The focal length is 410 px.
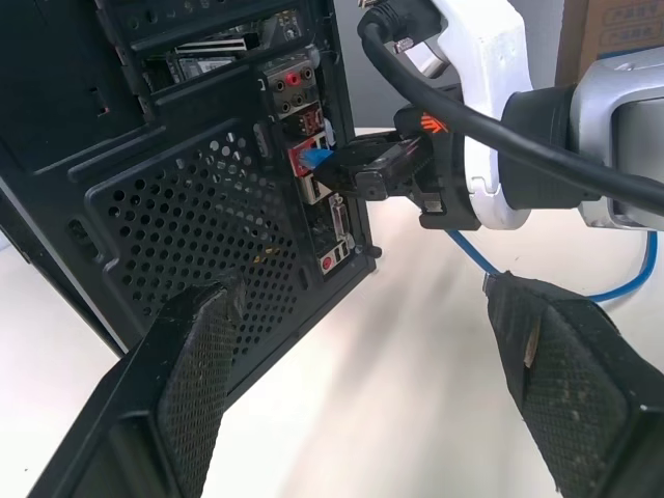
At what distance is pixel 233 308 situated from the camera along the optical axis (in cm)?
9.5

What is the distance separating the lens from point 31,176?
151mm

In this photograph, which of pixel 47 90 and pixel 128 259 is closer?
pixel 47 90

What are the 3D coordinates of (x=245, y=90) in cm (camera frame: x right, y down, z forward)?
(-4.5, -8.3, 21.0)

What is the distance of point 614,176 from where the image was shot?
3.98 inches

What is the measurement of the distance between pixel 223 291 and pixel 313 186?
0.619ft

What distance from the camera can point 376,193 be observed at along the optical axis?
0.524 ft

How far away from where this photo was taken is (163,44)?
0.176 metres

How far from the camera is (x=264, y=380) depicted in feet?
0.910

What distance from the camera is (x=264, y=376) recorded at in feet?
0.918

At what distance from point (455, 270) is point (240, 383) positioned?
7.30 inches

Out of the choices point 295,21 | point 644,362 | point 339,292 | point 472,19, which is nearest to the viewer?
point 644,362

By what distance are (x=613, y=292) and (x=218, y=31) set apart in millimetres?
289

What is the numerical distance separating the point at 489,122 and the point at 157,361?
0.311ft

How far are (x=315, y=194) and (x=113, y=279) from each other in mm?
135

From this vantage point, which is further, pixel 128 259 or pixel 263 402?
pixel 263 402

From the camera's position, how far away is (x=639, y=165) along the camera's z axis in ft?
0.420

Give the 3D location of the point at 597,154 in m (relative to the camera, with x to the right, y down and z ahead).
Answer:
(0.086, -0.032, 0.131)

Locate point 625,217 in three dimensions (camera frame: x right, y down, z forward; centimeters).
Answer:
(10.3, -1.2, 14.2)

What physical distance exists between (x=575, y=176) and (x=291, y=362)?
0.225m

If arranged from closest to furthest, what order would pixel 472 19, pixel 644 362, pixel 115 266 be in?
pixel 644 362 → pixel 472 19 → pixel 115 266

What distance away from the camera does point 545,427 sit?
7.4cm

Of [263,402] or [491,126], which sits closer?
[491,126]
